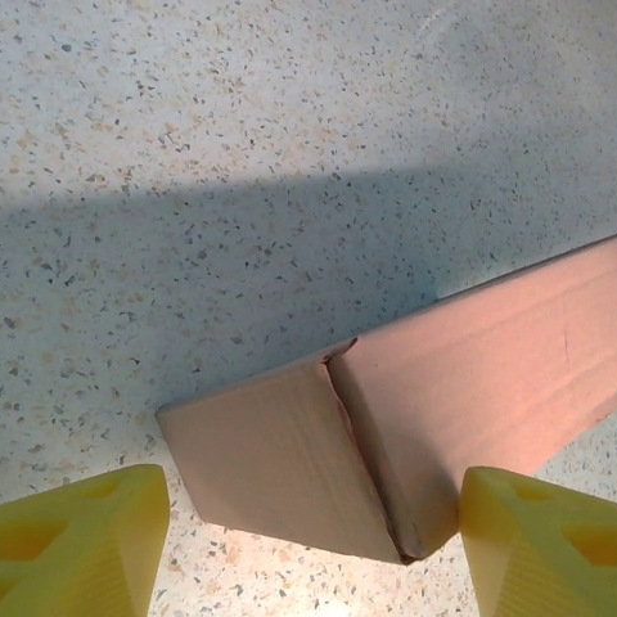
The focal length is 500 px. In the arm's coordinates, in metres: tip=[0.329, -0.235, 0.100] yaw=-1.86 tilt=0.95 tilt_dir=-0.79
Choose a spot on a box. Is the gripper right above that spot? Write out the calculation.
Box: at (341, 450)
Where the gripper would land: (164, 483)
Gap right in the picture: about 0.003 m
Gap up in the picture: about 0.007 m
Picture right, in the arm's axes = (cos(yaw), sin(yaw)) = (cos(-1.86), sin(-1.86)) = (-0.285, -0.958)
Picture up, in the arm's axes = (-sin(yaw), cos(yaw)) = (0.958, -0.285)
Move = gap right * picture right + gap up * picture up = 0.003 * (-0.285, -0.958) + 0.007 * (0.958, -0.285) = (0.006, -0.005) m
Goal = tip + move = (0.329, -0.235) + (0.006, -0.005) = (0.335, -0.240) m
Distance to move = sqrt(0.006^2 + (-0.005)^2) = 0.008 m
Lined up (within 0.02 m)? 0.008 < 0.02, so yes
